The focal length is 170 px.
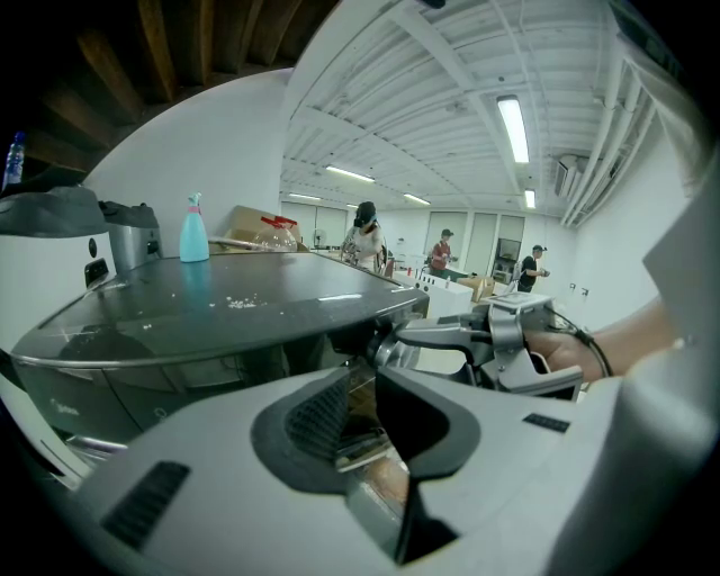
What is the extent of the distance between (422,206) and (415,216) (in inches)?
14.72

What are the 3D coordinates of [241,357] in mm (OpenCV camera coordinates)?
(-86, 52, 102)

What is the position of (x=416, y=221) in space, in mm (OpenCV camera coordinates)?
(1719, -1975, 4903)

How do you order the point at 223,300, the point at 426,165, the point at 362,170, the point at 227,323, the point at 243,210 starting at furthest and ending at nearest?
the point at 362,170
the point at 426,165
the point at 243,210
the point at 223,300
the point at 227,323

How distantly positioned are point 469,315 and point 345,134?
2.953 meters

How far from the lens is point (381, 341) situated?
0.636 feet

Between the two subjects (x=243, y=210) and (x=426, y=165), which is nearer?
(x=243, y=210)

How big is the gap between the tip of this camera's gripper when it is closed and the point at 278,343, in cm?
7.1

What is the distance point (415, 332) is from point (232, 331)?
6.84 inches

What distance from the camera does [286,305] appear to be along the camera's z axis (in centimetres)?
17.6

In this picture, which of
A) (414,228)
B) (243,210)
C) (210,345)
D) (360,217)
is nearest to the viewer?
(210,345)

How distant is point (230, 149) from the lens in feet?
3.018

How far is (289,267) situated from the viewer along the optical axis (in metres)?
0.365

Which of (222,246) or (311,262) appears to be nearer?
(311,262)

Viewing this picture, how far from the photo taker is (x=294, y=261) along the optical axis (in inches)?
17.18

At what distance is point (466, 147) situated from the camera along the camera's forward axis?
194.3cm

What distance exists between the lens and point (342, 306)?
19.2cm

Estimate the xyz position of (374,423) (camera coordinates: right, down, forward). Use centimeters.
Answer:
(2.3, 23.7, 24.4)

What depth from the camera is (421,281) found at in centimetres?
297.6

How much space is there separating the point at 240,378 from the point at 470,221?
5500 millimetres

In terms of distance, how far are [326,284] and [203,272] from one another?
0.245 meters

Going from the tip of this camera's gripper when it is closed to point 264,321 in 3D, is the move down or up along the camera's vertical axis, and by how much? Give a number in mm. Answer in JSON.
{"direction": "up", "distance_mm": 21}

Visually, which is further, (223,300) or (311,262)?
(311,262)

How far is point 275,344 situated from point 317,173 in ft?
13.963

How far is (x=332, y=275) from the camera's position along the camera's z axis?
0.330 metres

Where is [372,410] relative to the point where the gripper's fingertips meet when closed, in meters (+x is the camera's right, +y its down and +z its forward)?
(0.011, 0.140, 0.118)

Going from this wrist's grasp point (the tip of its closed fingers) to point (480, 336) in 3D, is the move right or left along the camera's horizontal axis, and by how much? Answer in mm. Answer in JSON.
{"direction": "right", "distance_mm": 109}
